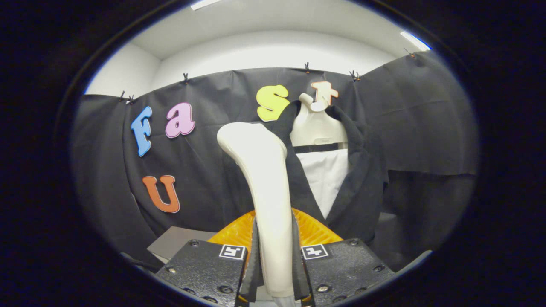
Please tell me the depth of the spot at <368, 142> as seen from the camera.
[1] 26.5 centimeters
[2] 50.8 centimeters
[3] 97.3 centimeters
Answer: 1
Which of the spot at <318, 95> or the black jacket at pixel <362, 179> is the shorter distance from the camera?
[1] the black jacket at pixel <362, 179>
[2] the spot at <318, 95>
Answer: 1
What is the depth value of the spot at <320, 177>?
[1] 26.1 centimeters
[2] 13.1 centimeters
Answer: 1
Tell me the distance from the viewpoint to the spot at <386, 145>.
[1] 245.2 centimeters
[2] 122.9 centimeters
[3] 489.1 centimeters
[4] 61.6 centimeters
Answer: 4
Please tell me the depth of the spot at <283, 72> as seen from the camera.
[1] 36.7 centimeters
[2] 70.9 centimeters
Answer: 2
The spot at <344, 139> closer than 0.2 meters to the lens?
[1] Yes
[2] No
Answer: 2
